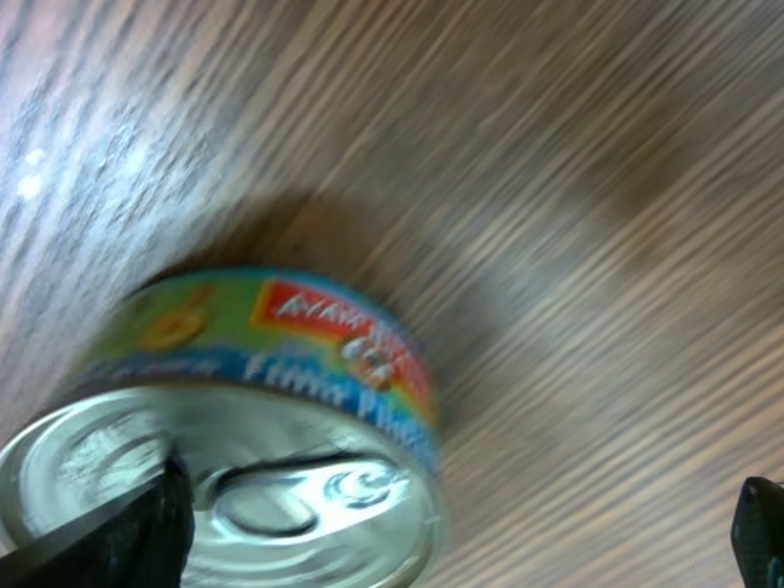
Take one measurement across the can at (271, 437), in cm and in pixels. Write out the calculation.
Physical span ≈ 6.7 cm
Edges: (14, 437), (434, 437)
Span in the image = 434 - 14 = 420 px
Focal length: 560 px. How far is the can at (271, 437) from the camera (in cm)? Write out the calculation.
Distance = focal length · physical span / span in the image = 560 · 6.7 / 420 = 8.9 cm
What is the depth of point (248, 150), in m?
0.09
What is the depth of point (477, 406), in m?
0.13
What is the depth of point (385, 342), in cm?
10.6
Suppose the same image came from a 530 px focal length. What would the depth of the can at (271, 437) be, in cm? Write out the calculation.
Distance = focal length · physical span / span in the image = 530 · 6.7 / 420 = 8.5 cm
